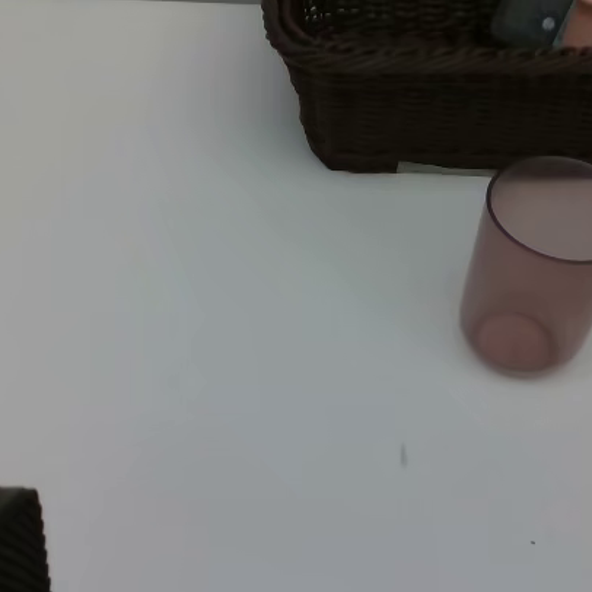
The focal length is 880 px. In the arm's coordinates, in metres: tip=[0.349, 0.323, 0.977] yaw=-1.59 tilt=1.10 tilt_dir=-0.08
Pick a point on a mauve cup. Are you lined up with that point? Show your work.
Mauve cup: pixel (548, 267)
Where the gripper would land, going straight down: below the picture
Error right in the picture ≈ 0.120 m
Error up in the picture ≈ 0.193 m
Picture right, in the arm's axes = (cos(yaw), sin(yaw)) = (cos(-1.59), sin(-1.59)) = (-0.019, -1.000)
Picture up, in the arm's axes = (-sin(yaw), cos(yaw)) = (1.000, -0.019)
Move = error right × picture right + error up × picture up = 0.120 × (-0.019, -1.000) + 0.193 × (1.000, -0.019) = (0.191, -0.124) m
New position = tip + move = (0.349, 0.323) + (0.191, -0.124) = (0.540, 0.199) m
Distance to move = √(0.191² + (-0.124)²) = 0.228 m
Lined up (within 0.02 m)? 0.228 ≥ 0.02, so no
